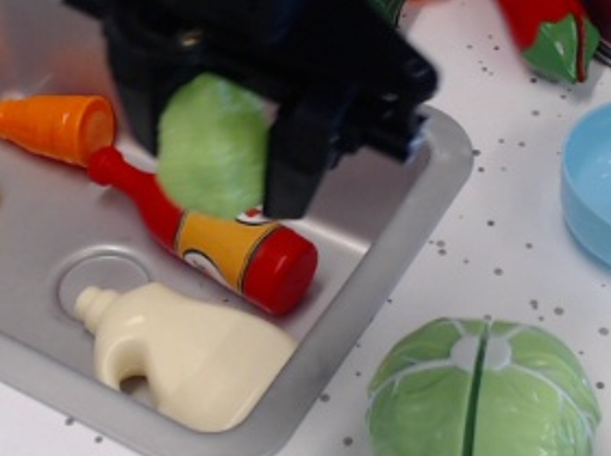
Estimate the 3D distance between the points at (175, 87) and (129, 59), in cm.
3.0
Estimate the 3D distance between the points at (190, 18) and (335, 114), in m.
0.041
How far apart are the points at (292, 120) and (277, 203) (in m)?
0.039
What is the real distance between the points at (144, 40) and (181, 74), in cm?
3.5
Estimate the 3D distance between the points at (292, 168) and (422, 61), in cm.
4.7
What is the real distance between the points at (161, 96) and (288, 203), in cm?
4.5
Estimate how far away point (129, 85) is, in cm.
34.4
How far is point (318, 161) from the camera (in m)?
0.327
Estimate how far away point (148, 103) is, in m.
0.350
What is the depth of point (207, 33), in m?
0.312
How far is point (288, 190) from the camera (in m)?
0.344
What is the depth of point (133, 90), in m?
0.344
